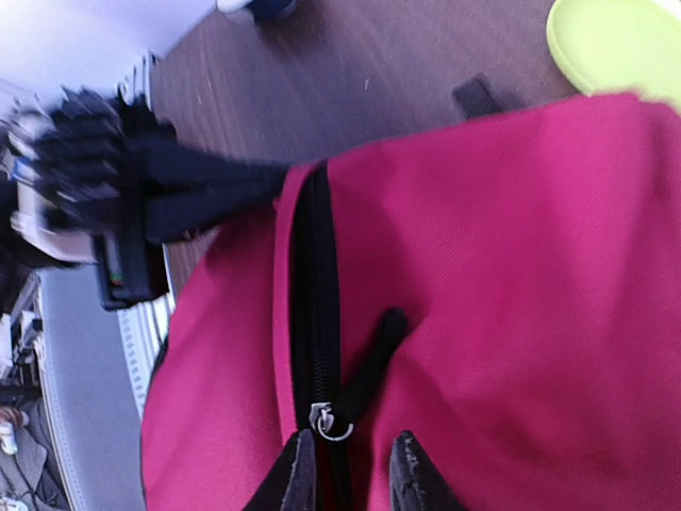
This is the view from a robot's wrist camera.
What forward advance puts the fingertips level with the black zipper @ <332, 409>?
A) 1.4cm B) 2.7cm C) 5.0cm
B
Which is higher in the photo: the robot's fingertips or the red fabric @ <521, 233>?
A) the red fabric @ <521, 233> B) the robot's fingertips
A
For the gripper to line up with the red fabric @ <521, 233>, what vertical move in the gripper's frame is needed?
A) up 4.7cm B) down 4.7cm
A
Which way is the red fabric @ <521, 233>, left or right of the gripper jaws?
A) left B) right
B
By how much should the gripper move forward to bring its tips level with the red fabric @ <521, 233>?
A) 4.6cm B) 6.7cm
A
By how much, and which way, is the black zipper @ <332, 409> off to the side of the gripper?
left 0.7cm
